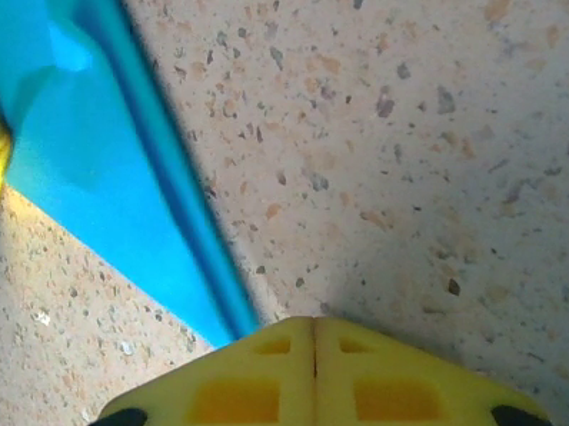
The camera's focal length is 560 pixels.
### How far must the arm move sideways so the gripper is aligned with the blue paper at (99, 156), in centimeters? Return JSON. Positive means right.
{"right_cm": -5.5}

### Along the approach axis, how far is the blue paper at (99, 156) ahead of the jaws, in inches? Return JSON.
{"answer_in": 2.3}

